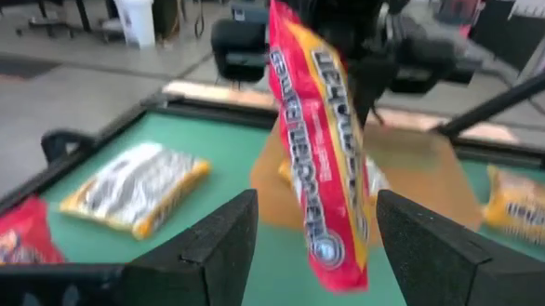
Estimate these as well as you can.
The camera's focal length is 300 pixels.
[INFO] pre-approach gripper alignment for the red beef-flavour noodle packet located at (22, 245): left: 18.1 centimeters, down: 6.7 centimeters
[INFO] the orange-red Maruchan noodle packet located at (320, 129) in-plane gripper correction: right: 0.2 centimeters, up: 2.1 centimeters
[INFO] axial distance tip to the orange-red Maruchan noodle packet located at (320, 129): 2.1 centimeters
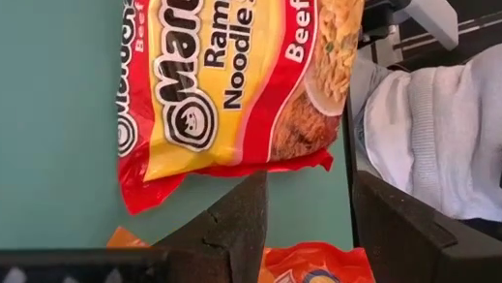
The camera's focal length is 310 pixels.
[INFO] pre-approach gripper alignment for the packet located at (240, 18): left: 2.6 centimeters, up: 5.4 centimeters
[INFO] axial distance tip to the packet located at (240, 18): 2.6 centimeters
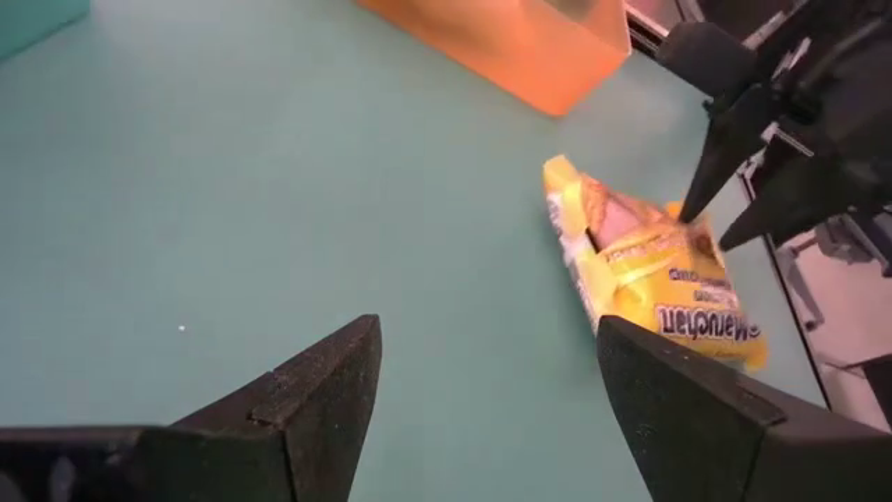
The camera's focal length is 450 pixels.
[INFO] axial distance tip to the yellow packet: 9.8 centimeters
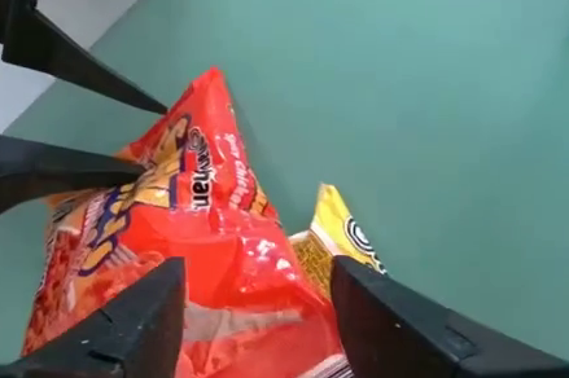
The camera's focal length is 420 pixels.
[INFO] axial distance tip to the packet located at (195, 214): 4.4 centimeters
